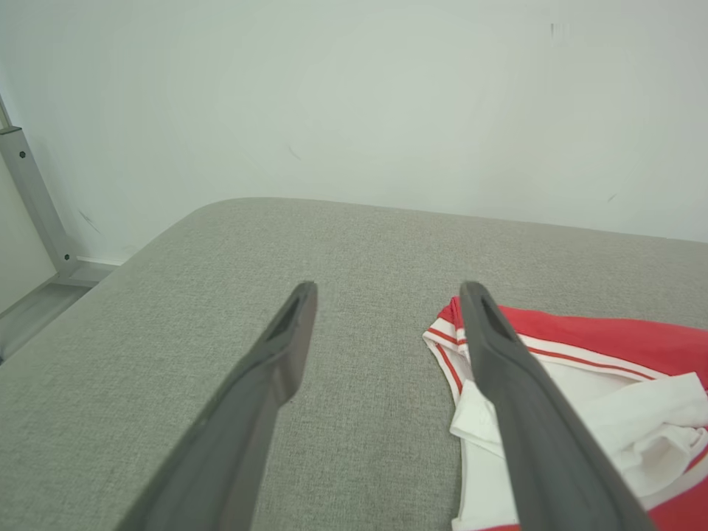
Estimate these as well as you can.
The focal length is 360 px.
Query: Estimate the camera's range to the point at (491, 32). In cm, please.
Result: Around 48.4 centimeters.
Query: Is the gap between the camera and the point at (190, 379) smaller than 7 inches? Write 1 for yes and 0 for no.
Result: 0
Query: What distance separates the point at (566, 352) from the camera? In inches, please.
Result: Approximately 9.1 inches.
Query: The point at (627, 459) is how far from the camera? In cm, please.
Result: About 17.1 centimeters from the camera.
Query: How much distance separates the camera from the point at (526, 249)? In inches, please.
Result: Maybe 14.6 inches.
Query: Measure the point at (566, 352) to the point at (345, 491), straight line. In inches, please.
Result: Somewhere around 6.5 inches.
